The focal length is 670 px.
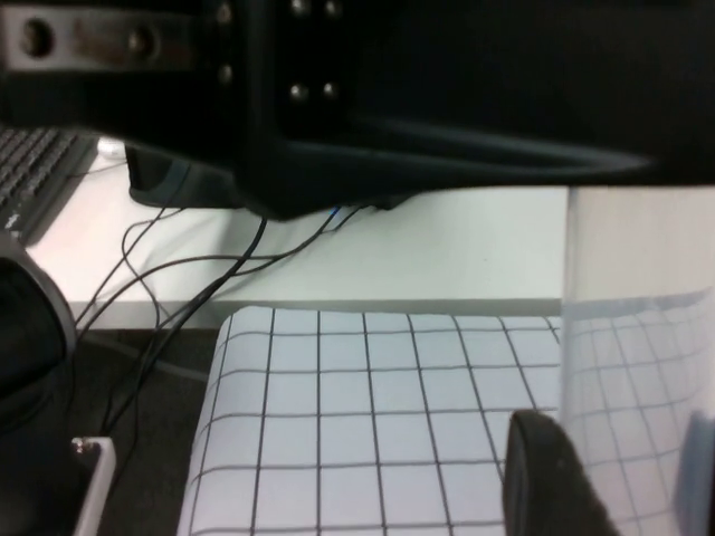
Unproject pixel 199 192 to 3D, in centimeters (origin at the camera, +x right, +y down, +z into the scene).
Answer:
(-13.9, -7.8, 63.0)

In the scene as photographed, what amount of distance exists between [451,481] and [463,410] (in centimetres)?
5.3

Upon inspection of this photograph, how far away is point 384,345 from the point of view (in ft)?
1.51

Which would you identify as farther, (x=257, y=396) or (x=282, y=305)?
(x=282, y=305)

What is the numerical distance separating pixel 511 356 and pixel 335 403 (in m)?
0.12

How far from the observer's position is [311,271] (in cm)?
52.8

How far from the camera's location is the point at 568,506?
82 mm

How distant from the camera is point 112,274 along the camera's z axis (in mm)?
542

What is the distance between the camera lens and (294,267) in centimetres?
53.5

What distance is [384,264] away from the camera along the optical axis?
534 mm

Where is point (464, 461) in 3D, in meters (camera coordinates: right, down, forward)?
(0.065, 0.104, 0.379)

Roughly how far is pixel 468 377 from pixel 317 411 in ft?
0.33

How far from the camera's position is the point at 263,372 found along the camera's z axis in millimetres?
441

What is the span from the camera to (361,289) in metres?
0.51

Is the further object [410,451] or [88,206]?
[88,206]

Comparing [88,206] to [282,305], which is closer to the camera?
[282,305]

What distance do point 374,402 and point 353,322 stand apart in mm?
81
